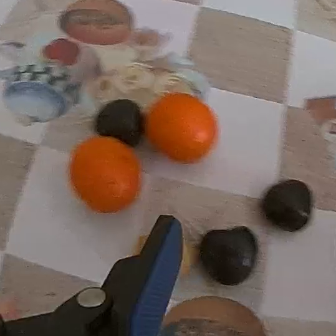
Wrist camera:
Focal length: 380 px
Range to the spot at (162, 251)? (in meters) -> 0.100 m
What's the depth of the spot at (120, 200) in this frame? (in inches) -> 6.8 in
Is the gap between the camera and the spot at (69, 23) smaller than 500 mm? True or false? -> True
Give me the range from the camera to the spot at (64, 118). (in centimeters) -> 21.2 cm
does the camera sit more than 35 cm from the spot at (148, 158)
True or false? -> False
